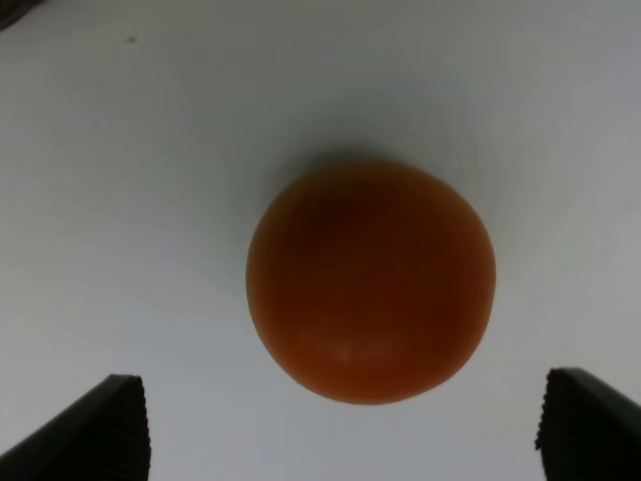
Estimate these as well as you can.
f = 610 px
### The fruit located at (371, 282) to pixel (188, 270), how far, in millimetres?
Around 86 millimetres

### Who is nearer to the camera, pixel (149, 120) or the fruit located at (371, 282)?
The fruit located at (371, 282)

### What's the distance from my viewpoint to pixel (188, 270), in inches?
Around 8.6 inches

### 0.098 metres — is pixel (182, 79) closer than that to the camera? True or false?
False

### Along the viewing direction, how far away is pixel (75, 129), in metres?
Around 0.204 metres

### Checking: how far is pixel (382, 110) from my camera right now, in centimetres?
Around 19.4 centimetres

